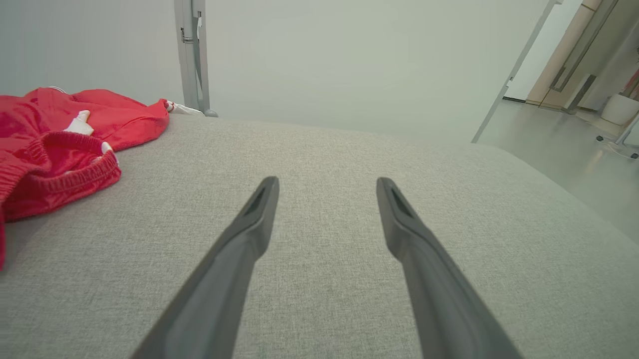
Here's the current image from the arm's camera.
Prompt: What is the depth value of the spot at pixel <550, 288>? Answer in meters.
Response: 0.241 meters

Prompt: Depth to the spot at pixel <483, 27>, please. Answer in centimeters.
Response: 66.7 centimeters

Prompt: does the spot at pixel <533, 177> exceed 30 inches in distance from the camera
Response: no

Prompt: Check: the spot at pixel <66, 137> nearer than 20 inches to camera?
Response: yes

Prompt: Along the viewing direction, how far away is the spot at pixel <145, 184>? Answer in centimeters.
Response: 24.1 centimeters

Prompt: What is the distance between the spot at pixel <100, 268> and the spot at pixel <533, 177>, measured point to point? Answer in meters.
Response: 0.664 meters

